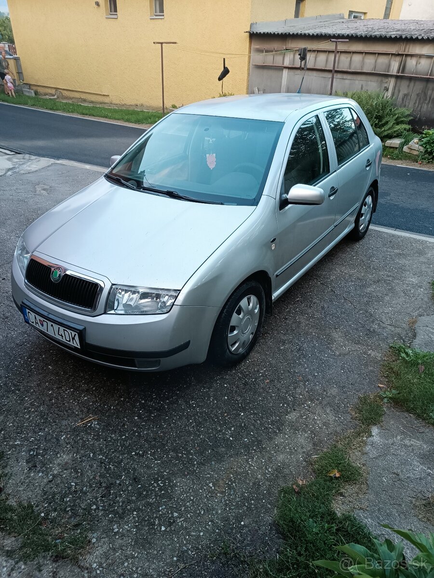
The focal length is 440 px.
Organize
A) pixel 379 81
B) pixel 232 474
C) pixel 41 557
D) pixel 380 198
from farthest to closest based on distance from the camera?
pixel 379 81 → pixel 380 198 → pixel 232 474 → pixel 41 557

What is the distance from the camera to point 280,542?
2.12 metres

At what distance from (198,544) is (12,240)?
4427 mm

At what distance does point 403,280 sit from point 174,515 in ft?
11.8

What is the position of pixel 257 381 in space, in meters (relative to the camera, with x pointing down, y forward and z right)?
(0.69, 3.22, 0.30)

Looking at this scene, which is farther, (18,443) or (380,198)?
(380,198)

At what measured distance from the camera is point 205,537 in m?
2.14

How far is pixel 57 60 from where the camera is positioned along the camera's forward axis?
2247 cm

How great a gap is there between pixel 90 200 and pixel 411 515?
118 inches

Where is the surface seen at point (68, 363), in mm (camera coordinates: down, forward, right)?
(563, 3291, -1120)

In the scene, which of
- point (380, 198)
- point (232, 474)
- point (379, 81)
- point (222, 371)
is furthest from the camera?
point (379, 81)

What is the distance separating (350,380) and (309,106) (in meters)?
2.49

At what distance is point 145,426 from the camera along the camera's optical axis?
2.78 m

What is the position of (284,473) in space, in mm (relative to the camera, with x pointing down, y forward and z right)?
(1060, 2496, 385)

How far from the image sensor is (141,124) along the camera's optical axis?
1514cm

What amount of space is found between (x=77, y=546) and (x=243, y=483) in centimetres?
90

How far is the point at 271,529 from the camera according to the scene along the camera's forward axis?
86.1 inches

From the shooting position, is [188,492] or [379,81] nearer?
[188,492]

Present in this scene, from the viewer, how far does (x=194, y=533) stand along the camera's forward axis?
2.16 meters

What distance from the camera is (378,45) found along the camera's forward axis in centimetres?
1316

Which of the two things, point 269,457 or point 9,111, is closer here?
point 269,457

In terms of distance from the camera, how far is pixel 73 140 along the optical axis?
38.8 ft

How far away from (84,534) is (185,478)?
0.58m
